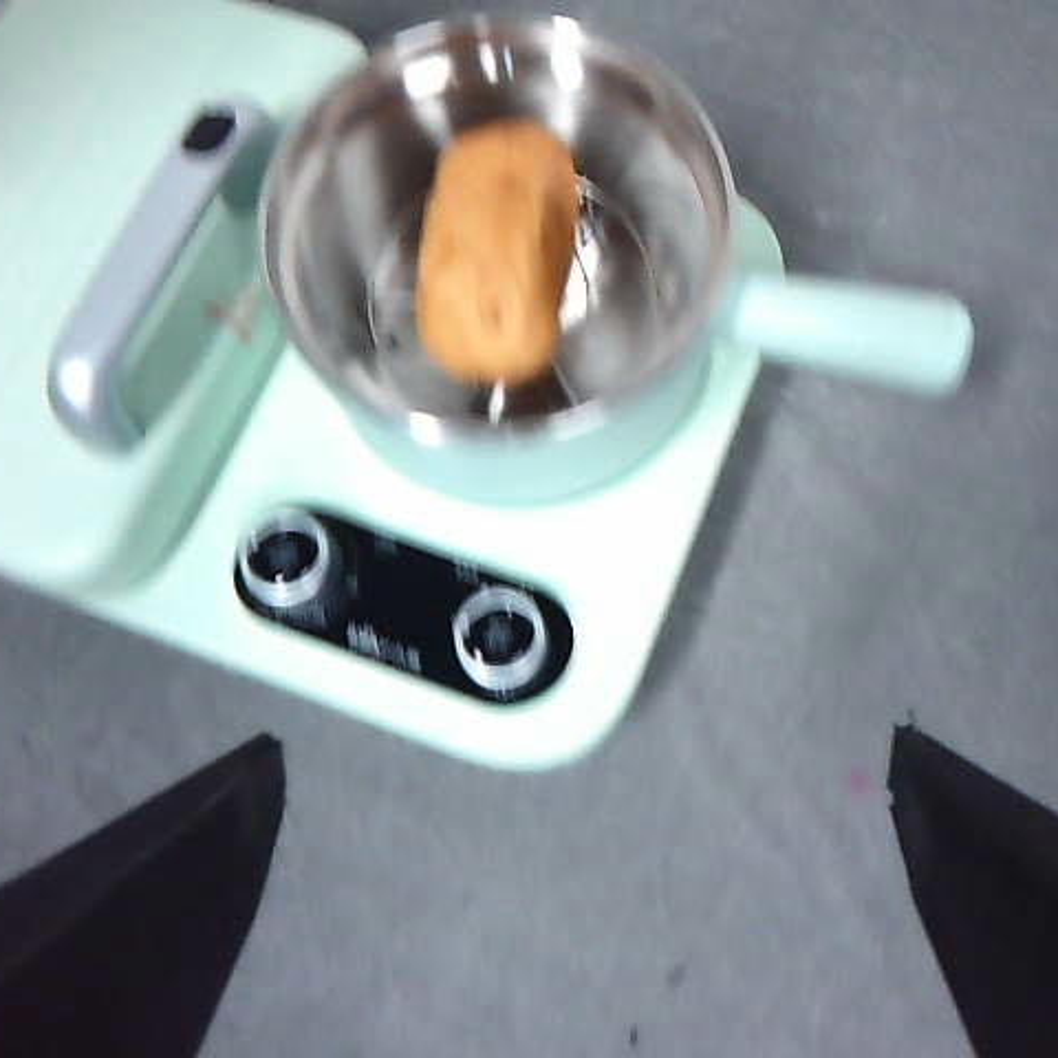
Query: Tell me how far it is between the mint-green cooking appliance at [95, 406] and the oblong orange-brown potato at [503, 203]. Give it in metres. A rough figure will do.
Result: roughly 0.15 metres
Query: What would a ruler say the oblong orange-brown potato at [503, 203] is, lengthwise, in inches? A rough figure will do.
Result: roughly 4 inches
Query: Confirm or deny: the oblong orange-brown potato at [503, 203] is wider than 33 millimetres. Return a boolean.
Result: true
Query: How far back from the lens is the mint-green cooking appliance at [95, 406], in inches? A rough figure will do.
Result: roughly 13 inches
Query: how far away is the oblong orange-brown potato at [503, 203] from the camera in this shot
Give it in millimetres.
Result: roughly 319 millimetres
